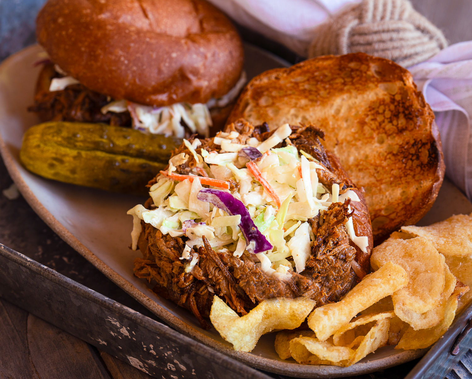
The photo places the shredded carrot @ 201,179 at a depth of 0.252 m.
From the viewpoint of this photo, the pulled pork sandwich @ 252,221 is 0.239 m away.
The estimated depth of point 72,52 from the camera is 0.331 m.
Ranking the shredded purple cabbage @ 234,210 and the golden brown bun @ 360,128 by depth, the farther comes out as the golden brown bun.
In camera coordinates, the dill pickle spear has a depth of 0.323 m.
